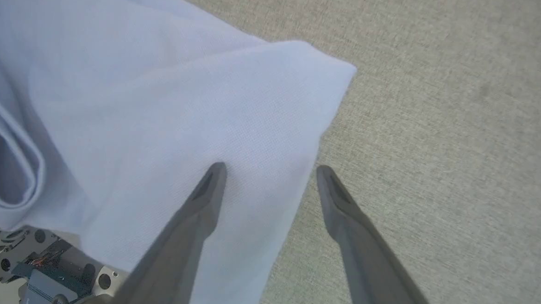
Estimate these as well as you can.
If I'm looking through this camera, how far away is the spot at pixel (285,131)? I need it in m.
Around 0.123 m
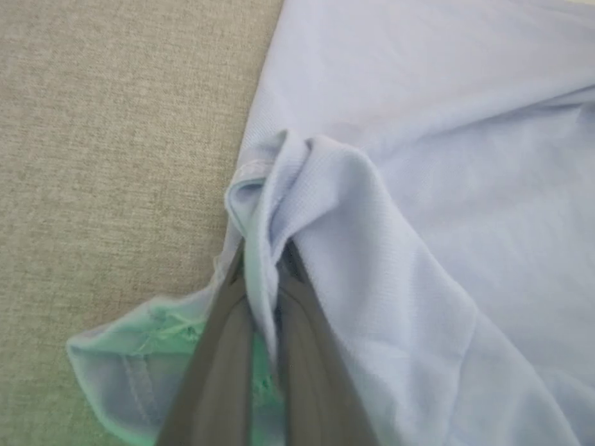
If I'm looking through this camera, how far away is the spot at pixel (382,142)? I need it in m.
Around 0.141 m
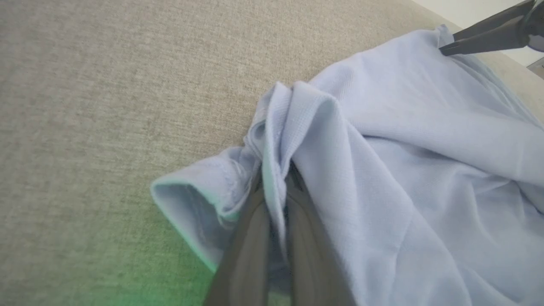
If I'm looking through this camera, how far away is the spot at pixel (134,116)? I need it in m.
Around 0.095 m
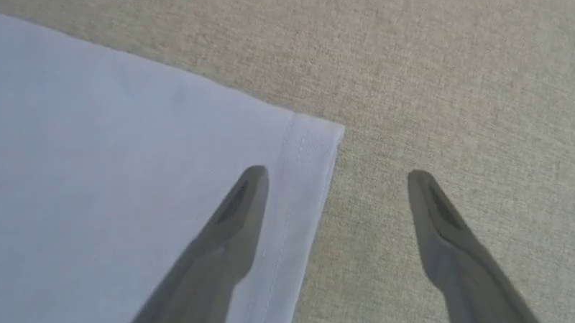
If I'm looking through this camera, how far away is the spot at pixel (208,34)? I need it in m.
Around 0.159 m
